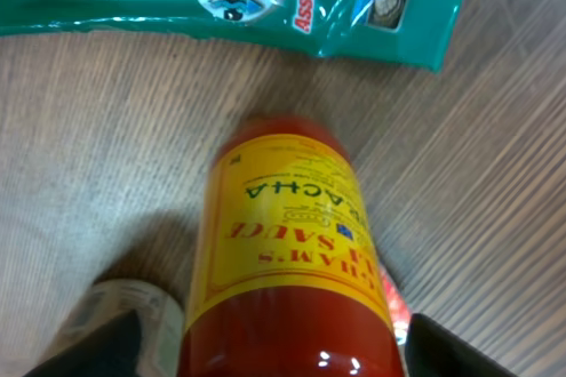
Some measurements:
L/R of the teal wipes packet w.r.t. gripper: right
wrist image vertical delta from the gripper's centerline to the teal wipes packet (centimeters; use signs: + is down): -7.1
